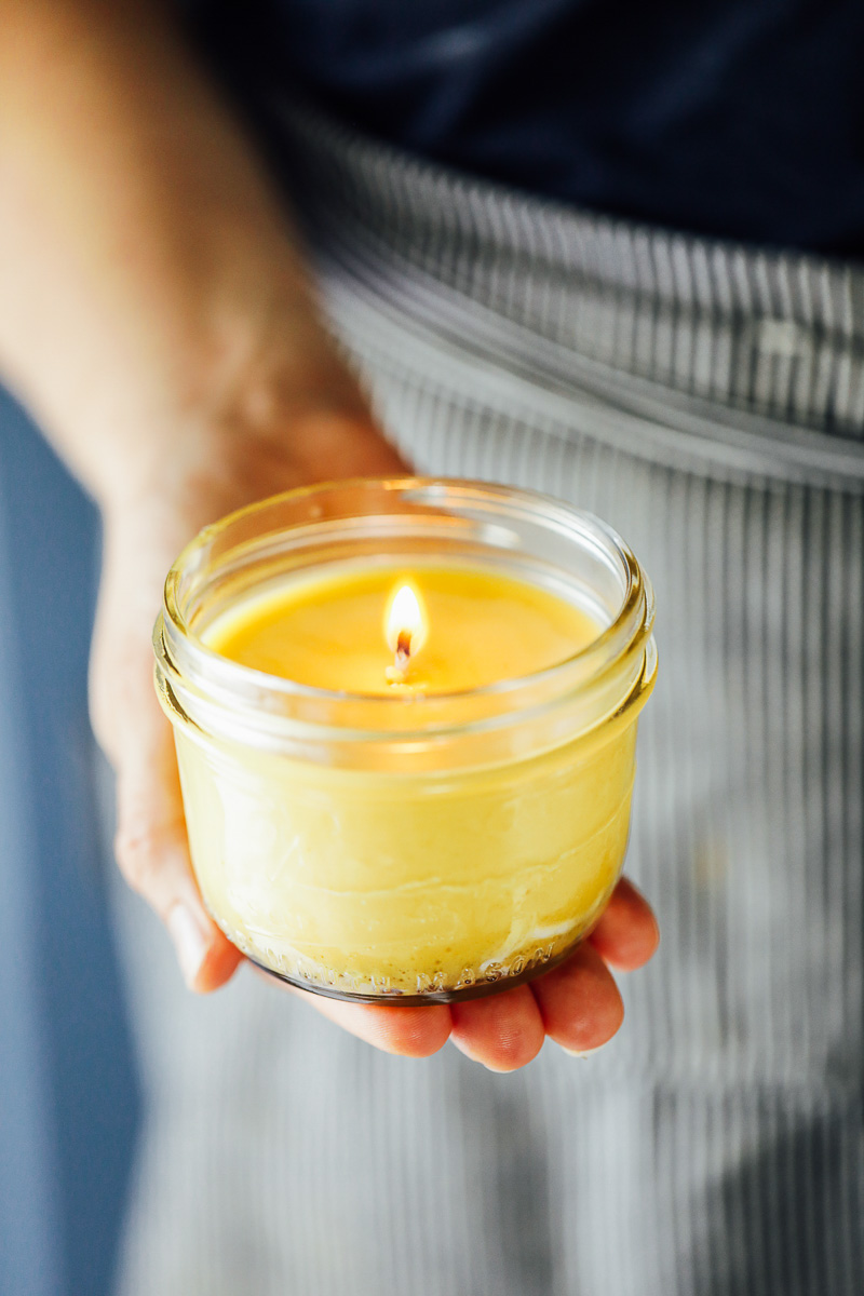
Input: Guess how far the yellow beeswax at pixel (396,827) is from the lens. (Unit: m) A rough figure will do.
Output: 0.26 m
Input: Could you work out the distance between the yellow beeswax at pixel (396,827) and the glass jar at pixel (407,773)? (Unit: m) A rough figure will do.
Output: 0.01 m
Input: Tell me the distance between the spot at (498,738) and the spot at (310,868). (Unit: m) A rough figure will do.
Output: 0.04 m
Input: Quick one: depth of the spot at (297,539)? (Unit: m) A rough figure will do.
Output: 0.33 m
